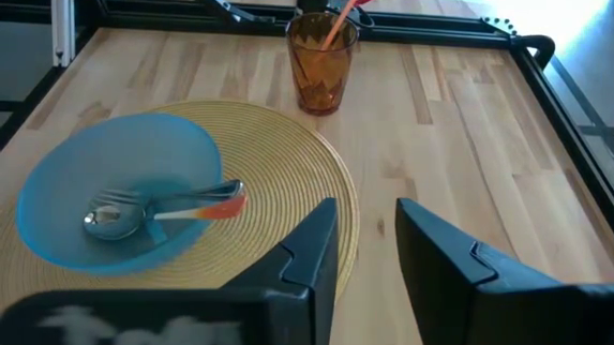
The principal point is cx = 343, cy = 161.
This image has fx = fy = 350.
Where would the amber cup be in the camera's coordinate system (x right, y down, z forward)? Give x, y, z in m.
(-0.026, -0.109, 0.420)
